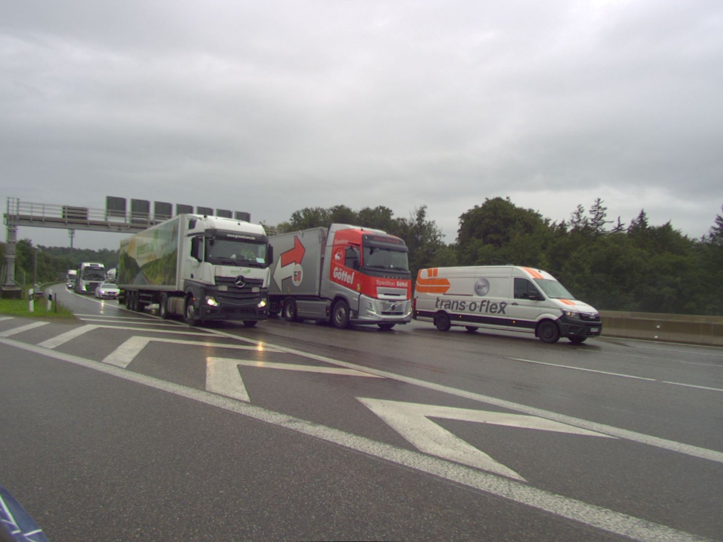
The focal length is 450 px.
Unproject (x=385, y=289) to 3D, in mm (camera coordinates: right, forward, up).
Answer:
(871, 16464, -654)

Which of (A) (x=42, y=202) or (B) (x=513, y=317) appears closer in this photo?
(B) (x=513, y=317)

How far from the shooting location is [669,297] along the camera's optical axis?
7272 centimetres

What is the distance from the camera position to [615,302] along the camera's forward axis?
76.2 metres

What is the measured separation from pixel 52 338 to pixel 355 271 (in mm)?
9220

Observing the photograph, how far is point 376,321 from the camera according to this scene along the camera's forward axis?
18288mm

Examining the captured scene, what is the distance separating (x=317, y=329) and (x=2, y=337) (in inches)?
321

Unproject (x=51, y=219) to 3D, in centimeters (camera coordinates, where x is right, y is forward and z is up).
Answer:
(-2437, 3492, 393)

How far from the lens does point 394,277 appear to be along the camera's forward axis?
1673 centimetres

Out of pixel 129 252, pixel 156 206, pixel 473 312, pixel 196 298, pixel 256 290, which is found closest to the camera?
pixel 196 298

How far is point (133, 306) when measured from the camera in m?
23.2

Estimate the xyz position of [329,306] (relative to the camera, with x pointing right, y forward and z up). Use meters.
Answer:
(-1.26, 17.52, -1.32)

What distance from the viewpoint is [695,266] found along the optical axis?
246 feet

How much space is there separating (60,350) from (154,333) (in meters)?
3.35

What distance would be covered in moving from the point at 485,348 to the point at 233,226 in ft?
32.4

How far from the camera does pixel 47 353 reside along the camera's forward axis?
26.8ft

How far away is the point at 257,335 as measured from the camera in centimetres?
1213

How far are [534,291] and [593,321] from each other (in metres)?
2.05

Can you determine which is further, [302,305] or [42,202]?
[42,202]

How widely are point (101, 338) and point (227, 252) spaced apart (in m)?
7.62

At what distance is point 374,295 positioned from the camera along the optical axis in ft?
52.8

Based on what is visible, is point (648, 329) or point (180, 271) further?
point (648, 329)

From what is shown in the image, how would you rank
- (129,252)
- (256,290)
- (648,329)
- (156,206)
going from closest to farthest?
(256,290)
(648,329)
(129,252)
(156,206)
